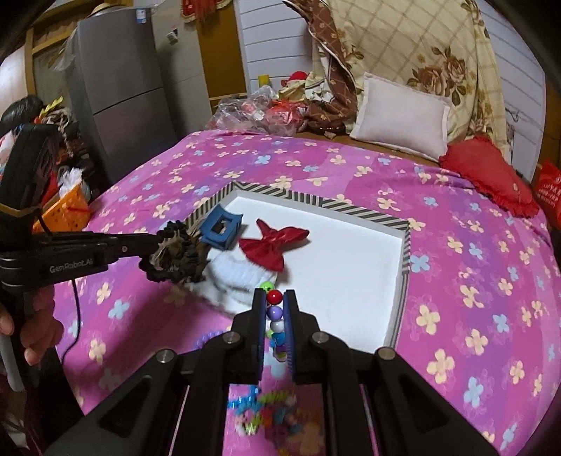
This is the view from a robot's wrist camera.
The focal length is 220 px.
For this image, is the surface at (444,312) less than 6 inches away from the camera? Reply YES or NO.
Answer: NO
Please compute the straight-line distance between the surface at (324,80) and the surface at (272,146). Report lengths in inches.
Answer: around 19.7 inches
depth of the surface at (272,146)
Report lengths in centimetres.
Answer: around 64.3 centimetres
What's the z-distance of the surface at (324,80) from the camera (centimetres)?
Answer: around 75.5 centimetres
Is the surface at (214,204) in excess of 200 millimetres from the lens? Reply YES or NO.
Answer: YES
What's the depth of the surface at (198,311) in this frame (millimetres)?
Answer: around 252 millimetres
